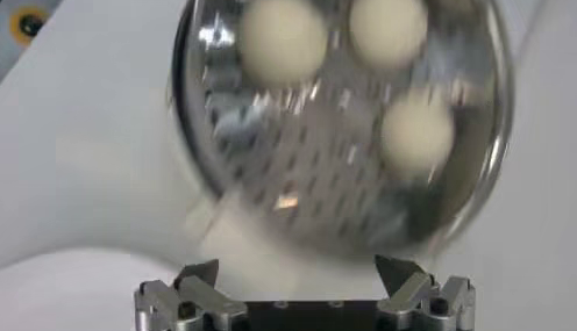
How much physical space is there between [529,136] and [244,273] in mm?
475

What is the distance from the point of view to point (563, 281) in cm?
46.7

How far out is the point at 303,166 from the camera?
344mm

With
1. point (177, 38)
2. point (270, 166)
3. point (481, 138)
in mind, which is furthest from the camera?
point (481, 138)

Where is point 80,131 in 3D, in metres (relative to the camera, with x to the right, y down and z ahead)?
(-0.221, -0.036, 0.402)

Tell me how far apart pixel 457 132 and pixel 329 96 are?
13.4 centimetres

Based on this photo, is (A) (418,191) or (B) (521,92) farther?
(B) (521,92)

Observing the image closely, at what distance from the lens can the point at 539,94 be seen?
62.2 centimetres

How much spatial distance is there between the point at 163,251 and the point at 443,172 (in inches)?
12.29

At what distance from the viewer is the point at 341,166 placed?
0.36 meters

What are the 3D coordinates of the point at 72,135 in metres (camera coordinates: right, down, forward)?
(-0.227, -0.032, 0.399)

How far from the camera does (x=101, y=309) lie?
0.40m

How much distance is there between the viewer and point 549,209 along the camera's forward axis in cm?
50.8

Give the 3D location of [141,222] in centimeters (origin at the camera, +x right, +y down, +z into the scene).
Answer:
(-16.4, 6.4, 42.2)

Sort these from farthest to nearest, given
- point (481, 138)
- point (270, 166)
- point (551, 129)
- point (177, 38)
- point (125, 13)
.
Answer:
point (551, 129) > point (125, 13) > point (481, 138) > point (270, 166) > point (177, 38)

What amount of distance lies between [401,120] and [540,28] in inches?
20.04

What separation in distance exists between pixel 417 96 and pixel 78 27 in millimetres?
362

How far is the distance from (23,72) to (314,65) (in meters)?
0.30

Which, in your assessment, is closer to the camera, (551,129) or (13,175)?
(13,175)

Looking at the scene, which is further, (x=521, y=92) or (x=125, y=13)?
(x=521, y=92)

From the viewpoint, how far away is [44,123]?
1.276ft

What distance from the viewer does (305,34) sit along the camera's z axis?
0.30m

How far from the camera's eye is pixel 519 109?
2.080ft
